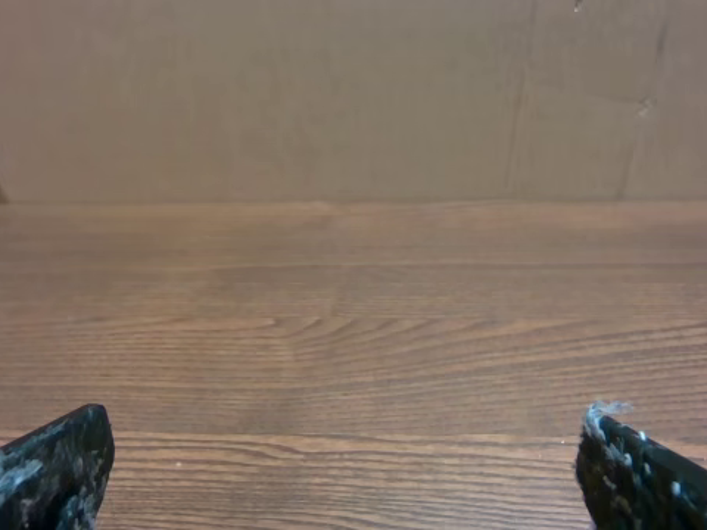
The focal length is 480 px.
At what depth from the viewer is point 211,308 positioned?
423 millimetres

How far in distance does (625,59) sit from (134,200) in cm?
62.1

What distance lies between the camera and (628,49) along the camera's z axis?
52.6 cm

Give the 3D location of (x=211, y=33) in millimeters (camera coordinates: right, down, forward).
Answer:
(-159, -259, 531)

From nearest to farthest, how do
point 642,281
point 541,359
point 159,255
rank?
1. point 541,359
2. point 642,281
3. point 159,255

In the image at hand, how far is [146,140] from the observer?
0.594 meters

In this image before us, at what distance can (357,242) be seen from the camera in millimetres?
523

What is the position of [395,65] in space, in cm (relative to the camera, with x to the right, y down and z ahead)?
(4.7, -22.6, 54.2)

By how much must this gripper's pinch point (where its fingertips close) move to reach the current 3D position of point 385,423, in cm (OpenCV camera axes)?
(2.1, 6.8, 21.2)

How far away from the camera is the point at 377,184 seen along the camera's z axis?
0.614 metres

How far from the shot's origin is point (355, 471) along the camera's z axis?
277mm

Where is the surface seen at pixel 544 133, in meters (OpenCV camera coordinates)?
(0.229, -0.158, 0.574)

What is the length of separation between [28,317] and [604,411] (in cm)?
46.6

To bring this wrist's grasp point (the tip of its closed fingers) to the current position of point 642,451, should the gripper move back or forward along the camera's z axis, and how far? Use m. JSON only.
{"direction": "back", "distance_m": 0.019}

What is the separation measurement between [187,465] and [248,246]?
27.8 cm

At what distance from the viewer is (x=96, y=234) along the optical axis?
0.558 meters

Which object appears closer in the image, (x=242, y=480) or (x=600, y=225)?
(x=242, y=480)

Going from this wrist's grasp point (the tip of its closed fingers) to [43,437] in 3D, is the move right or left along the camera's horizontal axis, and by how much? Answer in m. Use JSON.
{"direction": "left", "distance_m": 0.048}

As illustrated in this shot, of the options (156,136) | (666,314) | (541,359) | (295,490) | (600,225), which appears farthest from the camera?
(156,136)

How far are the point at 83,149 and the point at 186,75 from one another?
0.567ft

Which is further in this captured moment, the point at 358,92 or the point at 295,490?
the point at 358,92

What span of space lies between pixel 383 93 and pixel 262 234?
216 millimetres

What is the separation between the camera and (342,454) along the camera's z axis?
0.288 m

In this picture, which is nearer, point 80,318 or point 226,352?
point 226,352

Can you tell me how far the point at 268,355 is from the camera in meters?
0.367

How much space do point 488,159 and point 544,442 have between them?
38.7cm

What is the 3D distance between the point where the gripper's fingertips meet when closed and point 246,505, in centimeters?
20.0
